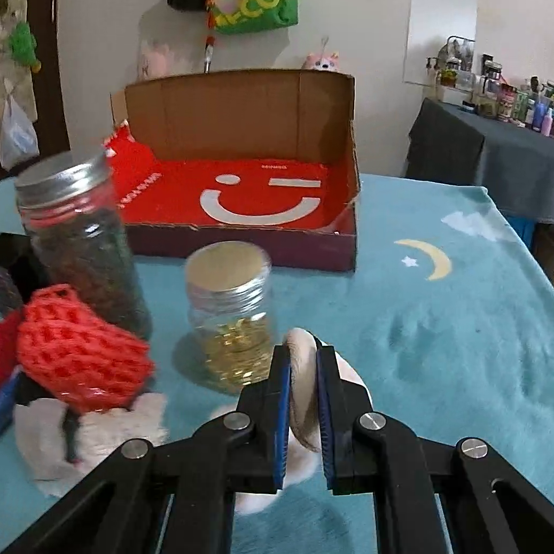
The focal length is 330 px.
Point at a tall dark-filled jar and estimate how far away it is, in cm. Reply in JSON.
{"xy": [64, 195], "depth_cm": 12.2}
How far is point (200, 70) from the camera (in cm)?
120.8
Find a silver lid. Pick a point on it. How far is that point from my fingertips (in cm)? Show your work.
Where the fingertips would meet: pixel (304, 363), depth ≈ 12.9 cm
Silver lid: pixel (225, 275), depth ≈ 14.1 cm
Ahead = object depth - fingertip depth = 14.1 - 12.9 = 1.2 cm
Right of the fingertips ≈ -3.4 cm
Down from the fingertips ≈ -3.5 cm
Total distance = sqrt(ahead^2 + right^2 + down^2) = sqrt(1.2^2 + (-3.4)^2 + (-3.5)^2) = 5.0 cm
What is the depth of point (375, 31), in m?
1.043
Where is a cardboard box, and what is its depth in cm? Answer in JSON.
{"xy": [260, 113], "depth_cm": 43.1}
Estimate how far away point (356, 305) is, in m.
0.242
